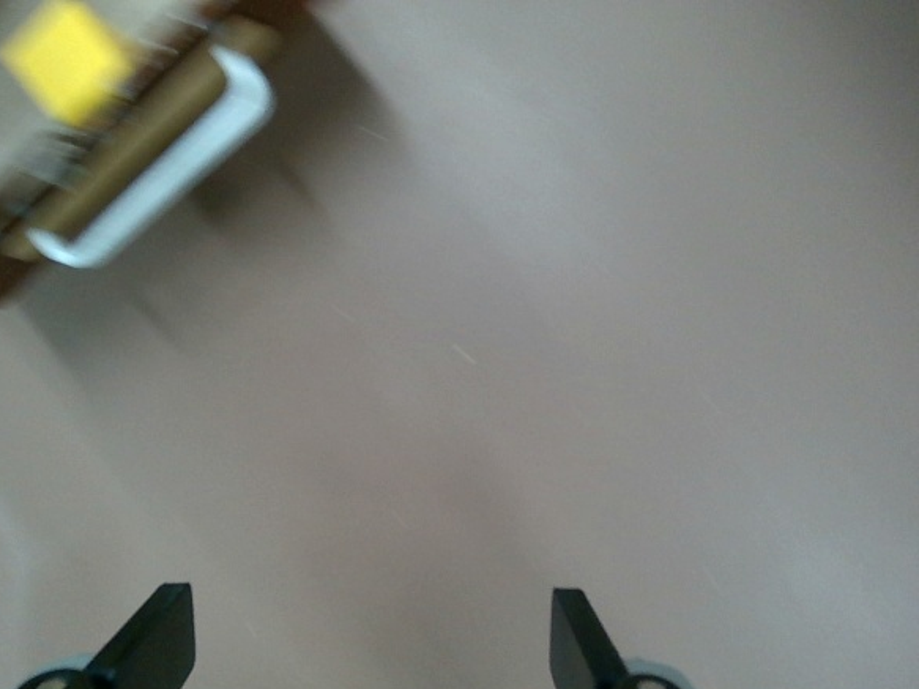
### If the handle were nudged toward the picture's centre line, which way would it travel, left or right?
Right

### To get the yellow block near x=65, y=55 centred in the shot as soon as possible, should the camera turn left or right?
Left

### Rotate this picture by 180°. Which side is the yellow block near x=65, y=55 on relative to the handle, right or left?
Right

